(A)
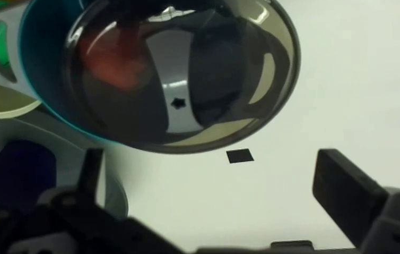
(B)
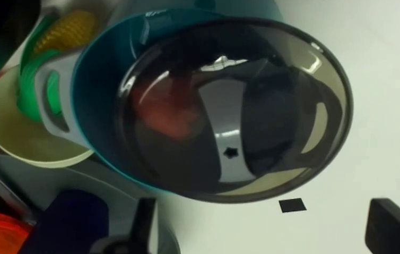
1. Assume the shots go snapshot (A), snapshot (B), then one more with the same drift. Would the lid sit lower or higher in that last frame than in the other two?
lower
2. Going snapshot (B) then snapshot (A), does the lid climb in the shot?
yes
